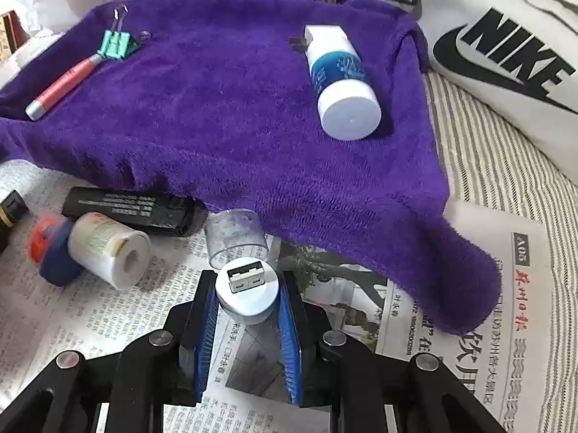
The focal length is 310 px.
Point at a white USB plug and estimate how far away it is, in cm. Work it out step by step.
Location: (247, 292)
Endpoints: (216, 291), (278, 291)
Apparent size = 278 − 216 = 62 px
Physical size ≈ 2.2 cm
Depth = focal length × physical size / apparent size = 310 × 2.2 / 62 = 11.0 cm
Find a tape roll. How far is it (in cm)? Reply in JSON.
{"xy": [107, 252], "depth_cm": 12.3}
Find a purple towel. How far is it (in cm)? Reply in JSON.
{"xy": [222, 113], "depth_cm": 19.6}
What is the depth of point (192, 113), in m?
0.198
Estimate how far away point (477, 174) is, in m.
0.163
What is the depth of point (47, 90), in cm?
22.0
